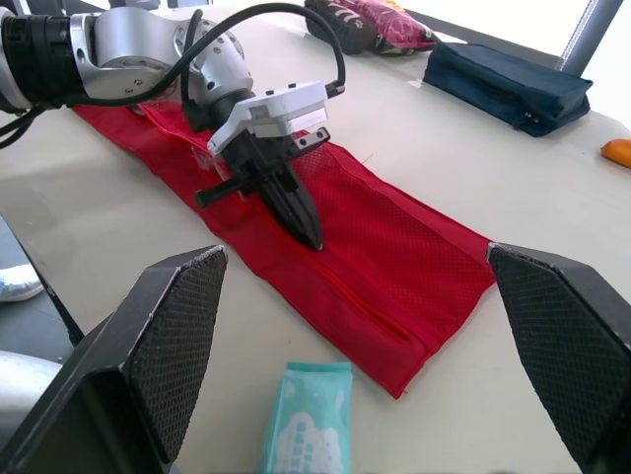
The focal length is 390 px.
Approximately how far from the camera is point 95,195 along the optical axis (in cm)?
34.8

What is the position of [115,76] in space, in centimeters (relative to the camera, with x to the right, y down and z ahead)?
(-14.8, -11.9, 28.7)

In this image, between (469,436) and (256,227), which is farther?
(256,227)

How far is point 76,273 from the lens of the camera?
0.935 ft

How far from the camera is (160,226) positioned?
0.327 metres

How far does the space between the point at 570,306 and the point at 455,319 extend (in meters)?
0.224

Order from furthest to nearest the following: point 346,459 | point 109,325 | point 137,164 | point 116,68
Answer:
1. point 137,164
2. point 116,68
3. point 346,459
4. point 109,325

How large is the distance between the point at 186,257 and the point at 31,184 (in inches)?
13.94

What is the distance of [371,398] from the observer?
0.234 meters

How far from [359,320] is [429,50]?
2.125ft

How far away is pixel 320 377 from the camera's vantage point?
0.218m

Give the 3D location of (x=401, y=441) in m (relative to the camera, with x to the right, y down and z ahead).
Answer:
(0.051, 0.117, 0.217)

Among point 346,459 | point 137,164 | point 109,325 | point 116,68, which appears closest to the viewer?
point 109,325

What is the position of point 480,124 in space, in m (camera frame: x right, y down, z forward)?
(0.243, -0.161, 0.553)

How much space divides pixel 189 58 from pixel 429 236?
0.244 meters

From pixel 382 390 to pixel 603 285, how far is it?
18.9 cm

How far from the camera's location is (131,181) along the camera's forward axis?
36.9 cm

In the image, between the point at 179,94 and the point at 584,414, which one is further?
the point at 179,94

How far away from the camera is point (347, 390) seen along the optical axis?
0.214 m

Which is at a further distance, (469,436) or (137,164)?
(137,164)

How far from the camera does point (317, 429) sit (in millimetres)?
193

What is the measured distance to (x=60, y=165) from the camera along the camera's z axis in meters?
0.374

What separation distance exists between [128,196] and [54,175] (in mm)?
80
